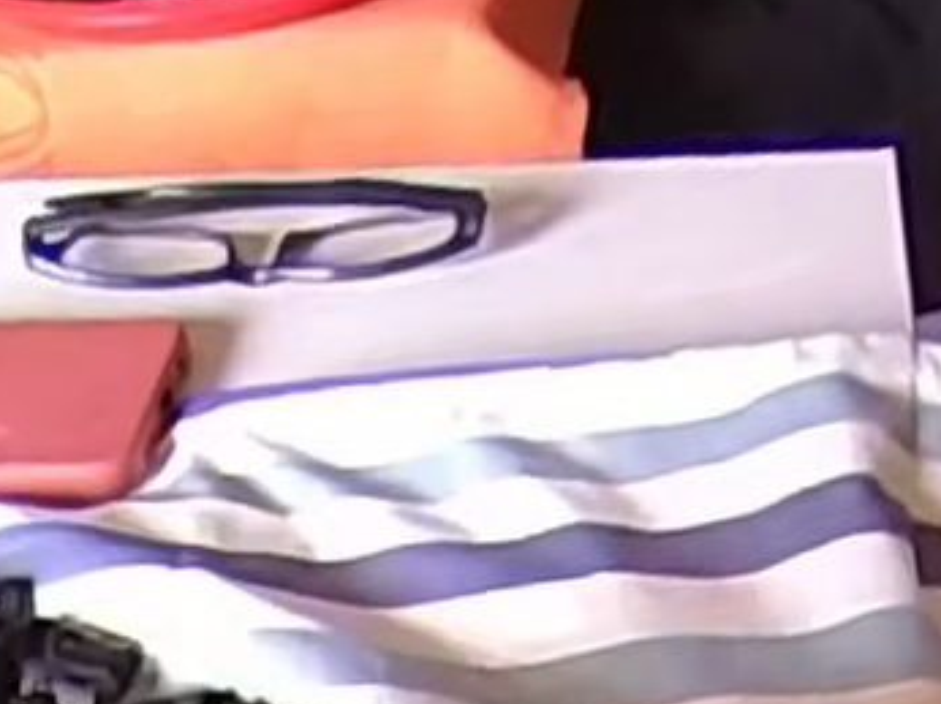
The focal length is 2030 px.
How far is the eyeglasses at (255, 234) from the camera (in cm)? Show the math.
Edges: (20, 246), (487, 222)
True size ≈ 13.7 cm
Size in the image = √((487 - 20)² + (246 - 222)²) = 468 px
Distance from the camera = focal length × true size / size in the image = 2030 × 13.7 / 468 = 59.4 cm
